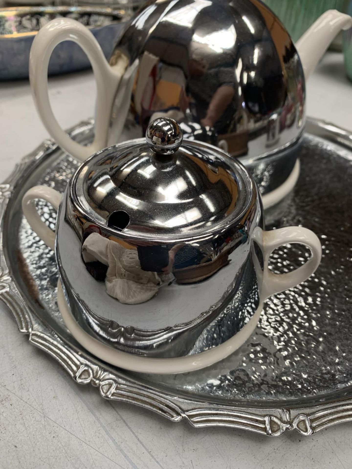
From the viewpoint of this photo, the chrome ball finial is 335 mm away.
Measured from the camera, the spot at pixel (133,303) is 335 mm away.
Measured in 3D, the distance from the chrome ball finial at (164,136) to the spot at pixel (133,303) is 84 mm.
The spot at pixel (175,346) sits 357 mm from the camera.
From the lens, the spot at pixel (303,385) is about 371 mm away.
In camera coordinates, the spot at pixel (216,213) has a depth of 334 mm.
